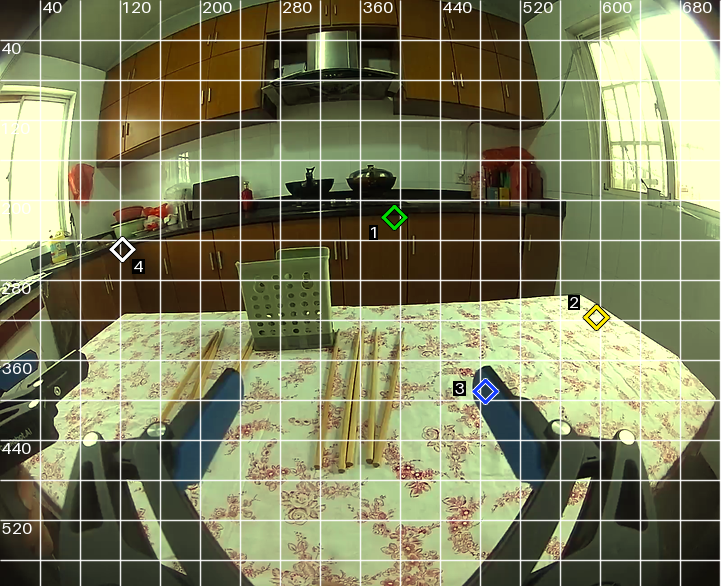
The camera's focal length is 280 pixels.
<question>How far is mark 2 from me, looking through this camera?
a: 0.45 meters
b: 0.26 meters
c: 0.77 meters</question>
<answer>a</answer>
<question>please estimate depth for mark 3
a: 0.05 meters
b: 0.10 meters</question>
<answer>b</answer>
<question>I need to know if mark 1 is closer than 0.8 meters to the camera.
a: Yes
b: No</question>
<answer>b</answer>
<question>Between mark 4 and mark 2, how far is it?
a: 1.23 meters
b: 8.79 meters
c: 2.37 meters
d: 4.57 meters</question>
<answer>c</answer>
